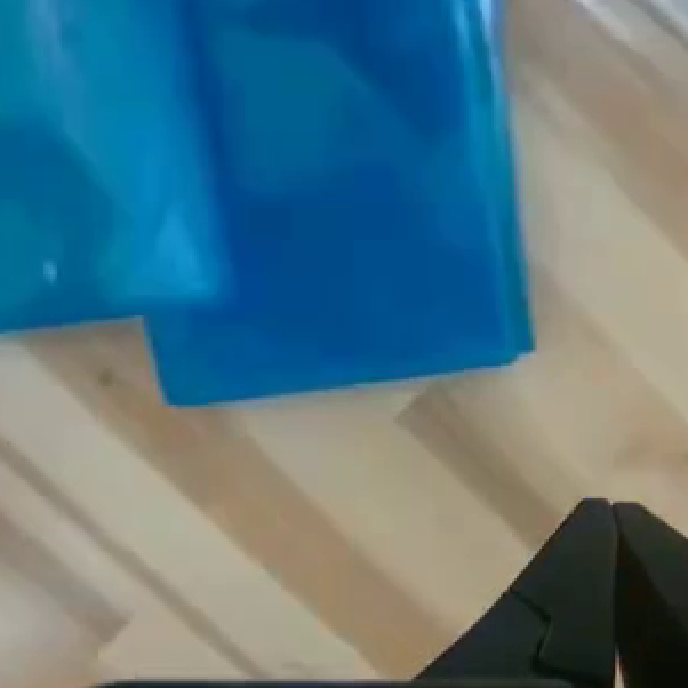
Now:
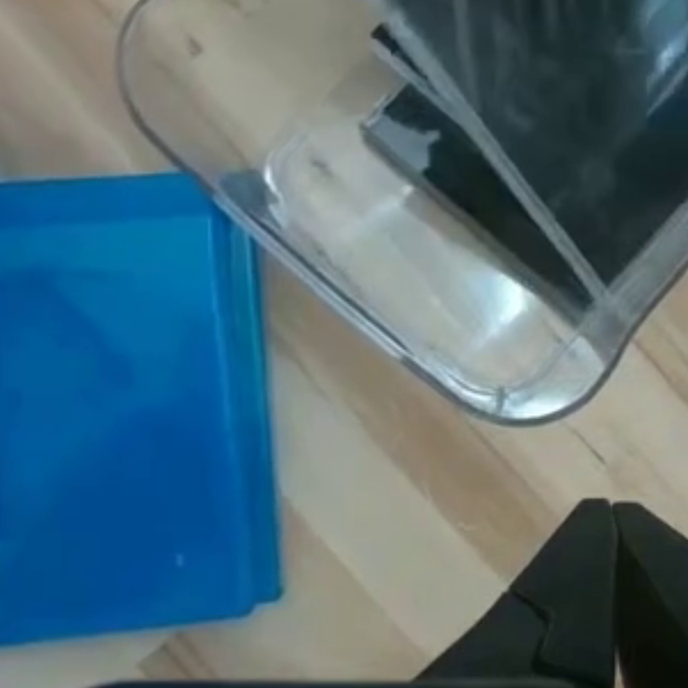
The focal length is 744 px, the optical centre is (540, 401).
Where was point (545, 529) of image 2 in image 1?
out of view
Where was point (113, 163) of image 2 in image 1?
out of view
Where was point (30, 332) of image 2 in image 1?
[276, 70]
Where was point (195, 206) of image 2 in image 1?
out of view
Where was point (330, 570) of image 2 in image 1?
[578, 323]
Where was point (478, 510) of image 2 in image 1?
out of view
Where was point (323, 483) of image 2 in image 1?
[569, 234]
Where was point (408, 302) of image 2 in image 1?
[655, 29]
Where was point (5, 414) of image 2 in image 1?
[262, 162]
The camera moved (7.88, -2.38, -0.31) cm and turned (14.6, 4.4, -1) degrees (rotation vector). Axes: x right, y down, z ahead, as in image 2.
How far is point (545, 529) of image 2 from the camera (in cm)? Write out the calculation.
Same point in image 1: out of view, so can't triangulate
Depth ≈ 31.8 cm
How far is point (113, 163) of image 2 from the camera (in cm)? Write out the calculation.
Same point in image 1: out of view, so can't triangulate
Depth ≈ 30.3 cm
